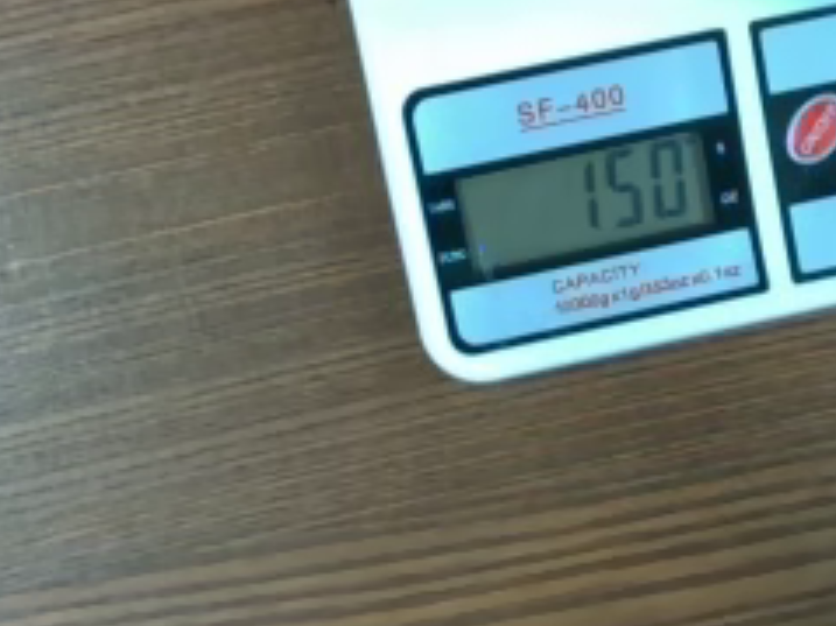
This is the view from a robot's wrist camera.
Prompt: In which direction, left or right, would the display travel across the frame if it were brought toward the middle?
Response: left

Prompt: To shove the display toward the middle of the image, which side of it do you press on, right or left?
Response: right

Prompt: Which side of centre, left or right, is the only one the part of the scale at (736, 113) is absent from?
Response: left

